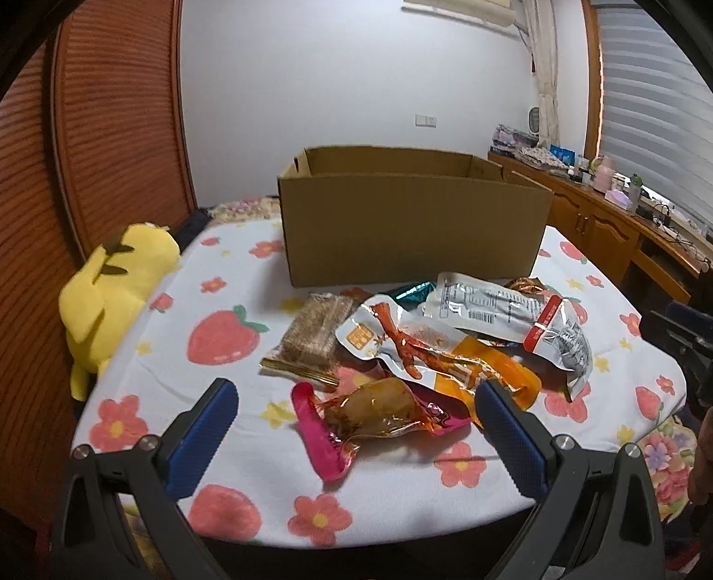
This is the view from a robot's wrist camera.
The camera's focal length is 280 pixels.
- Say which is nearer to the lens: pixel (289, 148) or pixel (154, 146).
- Pixel (154, 146).
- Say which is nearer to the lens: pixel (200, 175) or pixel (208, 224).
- Pixel (208, 224).
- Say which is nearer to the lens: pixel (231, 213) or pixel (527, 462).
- Pixel (527, 462).
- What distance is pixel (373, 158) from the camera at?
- 44.7 cm.
